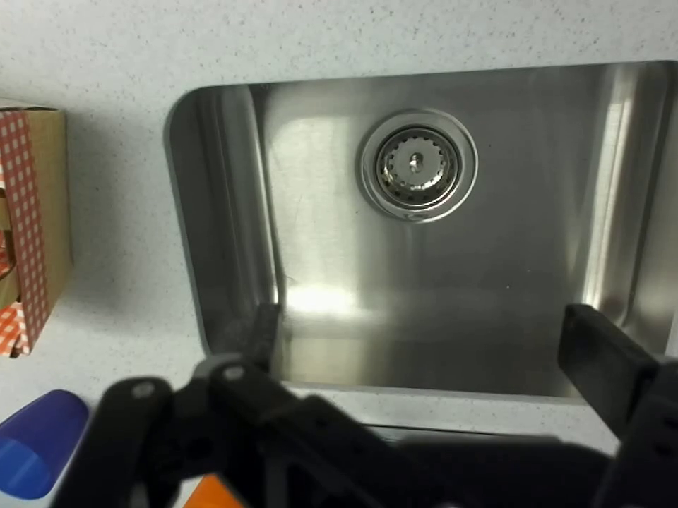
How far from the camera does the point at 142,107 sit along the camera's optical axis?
0.38 metres

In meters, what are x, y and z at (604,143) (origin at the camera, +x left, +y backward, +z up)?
(-0.239, -0.478, 0.100)

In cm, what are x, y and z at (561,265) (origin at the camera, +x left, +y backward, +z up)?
(-22.7, -54.1, -1.2)

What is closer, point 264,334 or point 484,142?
point 264,334

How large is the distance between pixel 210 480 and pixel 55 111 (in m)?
0.34

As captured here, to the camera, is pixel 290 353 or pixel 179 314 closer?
pixel 179 314

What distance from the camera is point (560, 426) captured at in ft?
1.47

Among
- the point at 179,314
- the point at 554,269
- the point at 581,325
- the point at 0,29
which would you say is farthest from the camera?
the point at 554,269

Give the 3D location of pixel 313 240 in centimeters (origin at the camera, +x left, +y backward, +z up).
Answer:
(2.9, -57.3, 1.4)

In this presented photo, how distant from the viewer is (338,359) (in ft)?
1.75

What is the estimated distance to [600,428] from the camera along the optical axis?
44.6 centimetres

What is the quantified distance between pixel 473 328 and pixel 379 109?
25.7 centimetres

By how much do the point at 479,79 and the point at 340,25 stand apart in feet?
0.64

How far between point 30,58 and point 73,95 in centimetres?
3.9

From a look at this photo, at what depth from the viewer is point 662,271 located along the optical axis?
440 mm

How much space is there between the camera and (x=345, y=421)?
3.61 inches

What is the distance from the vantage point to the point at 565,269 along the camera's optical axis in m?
0.54

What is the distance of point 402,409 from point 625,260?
254 millimetres

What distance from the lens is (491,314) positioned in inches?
22.46

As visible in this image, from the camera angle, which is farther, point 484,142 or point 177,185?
point 484,142

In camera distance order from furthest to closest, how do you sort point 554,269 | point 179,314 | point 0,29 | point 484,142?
point 554,269
point 484,142
point 179,314
point 0,29

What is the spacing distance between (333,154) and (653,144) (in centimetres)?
28.4

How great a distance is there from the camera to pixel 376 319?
0.59m
